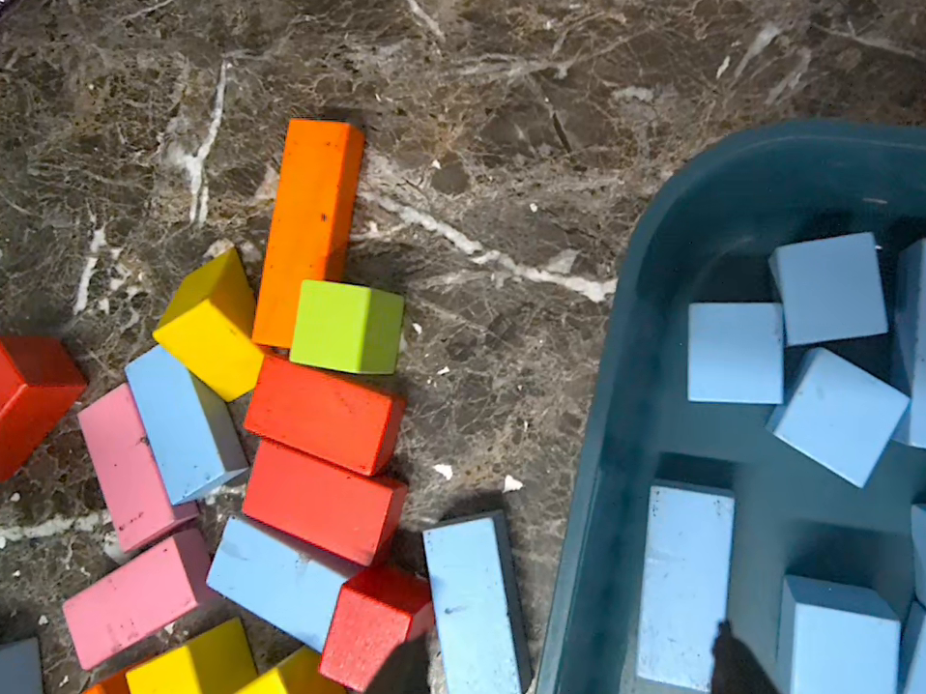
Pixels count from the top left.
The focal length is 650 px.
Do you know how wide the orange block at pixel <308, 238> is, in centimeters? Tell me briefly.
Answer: About 3.2 cm, judging by the image.
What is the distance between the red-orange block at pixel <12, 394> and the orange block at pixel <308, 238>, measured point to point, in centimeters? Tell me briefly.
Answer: I'd say 14.0 cm.
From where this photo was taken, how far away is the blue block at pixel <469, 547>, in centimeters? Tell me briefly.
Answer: Close to 24.0 cm.
